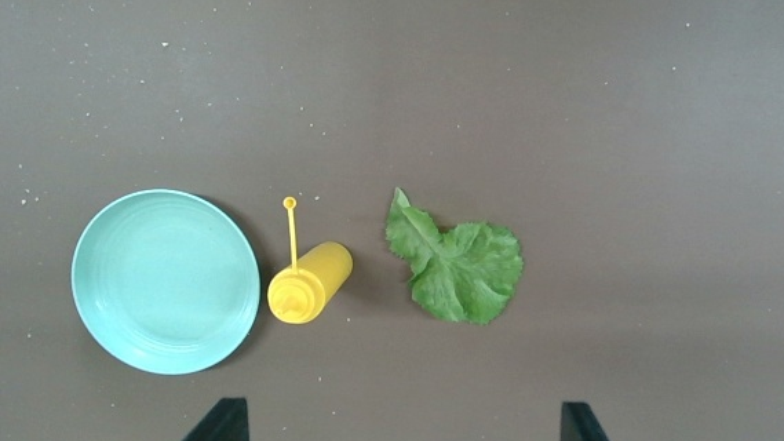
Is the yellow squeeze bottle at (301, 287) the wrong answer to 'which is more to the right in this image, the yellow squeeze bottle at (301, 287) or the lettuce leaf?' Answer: yes
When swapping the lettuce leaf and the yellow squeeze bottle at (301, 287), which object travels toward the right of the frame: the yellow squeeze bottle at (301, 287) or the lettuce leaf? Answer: the yellow squeeze bottle
